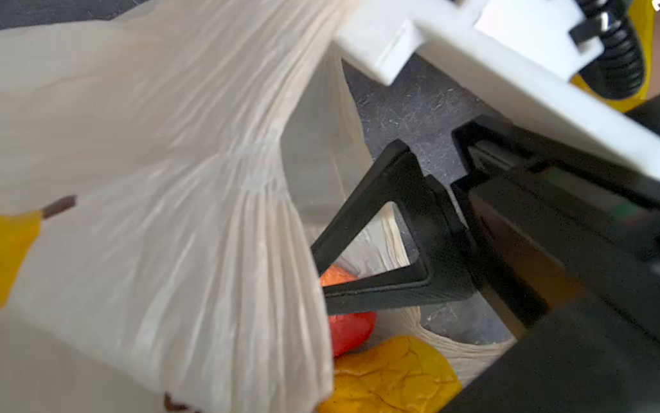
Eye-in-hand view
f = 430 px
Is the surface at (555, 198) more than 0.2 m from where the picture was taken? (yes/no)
no
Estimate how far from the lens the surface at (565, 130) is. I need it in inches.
Somewhere near 4.1 in.
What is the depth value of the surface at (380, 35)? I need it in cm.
Approximately 8.6 cm.
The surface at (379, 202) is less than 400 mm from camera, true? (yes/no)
yes
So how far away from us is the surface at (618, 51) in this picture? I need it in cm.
Around 11.8 cm.
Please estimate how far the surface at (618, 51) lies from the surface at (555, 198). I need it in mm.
approx 42 mm
